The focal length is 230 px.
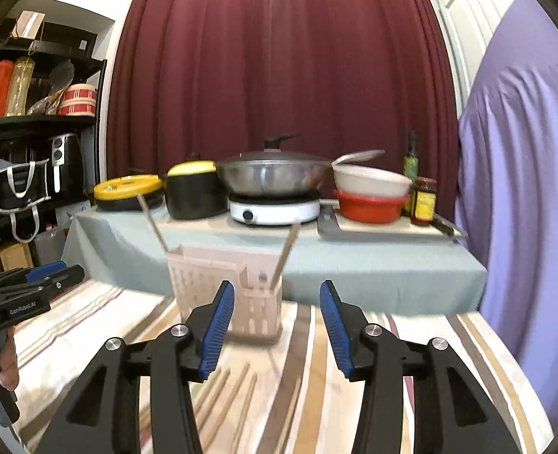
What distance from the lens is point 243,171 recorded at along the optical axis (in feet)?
1.690

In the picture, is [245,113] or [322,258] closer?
[322,258]

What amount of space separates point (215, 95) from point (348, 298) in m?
0.990

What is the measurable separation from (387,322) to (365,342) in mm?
374

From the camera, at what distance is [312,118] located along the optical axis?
86.5 cm

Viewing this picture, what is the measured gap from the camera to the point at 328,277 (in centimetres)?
45.8

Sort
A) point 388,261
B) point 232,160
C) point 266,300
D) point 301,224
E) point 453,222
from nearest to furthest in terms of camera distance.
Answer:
point 266,300 < point 388,261 < point 232,160 < point 301,224 < point 453,222

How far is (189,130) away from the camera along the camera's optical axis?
996 millimetres

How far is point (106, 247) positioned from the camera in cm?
61.0

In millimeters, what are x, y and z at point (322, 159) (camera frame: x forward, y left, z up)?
(560, -111, 172)

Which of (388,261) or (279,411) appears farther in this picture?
(388,261)

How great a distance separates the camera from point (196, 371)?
61 mm

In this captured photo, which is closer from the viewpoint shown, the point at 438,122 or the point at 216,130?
the point at 438,122

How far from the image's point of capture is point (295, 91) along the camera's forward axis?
834 millimetres

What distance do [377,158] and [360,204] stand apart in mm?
455

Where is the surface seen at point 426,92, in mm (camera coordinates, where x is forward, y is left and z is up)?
(607, -542, 496)

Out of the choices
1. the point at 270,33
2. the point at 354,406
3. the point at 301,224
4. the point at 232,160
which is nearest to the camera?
the point at 354,406

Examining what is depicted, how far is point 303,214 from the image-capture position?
1.842 feet

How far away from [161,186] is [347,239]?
0.690 m

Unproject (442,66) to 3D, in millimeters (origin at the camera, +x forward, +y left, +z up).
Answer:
(539, -620, 612)

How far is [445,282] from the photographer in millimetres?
404

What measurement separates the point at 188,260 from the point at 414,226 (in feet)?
1.801

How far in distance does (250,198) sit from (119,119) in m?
1.038
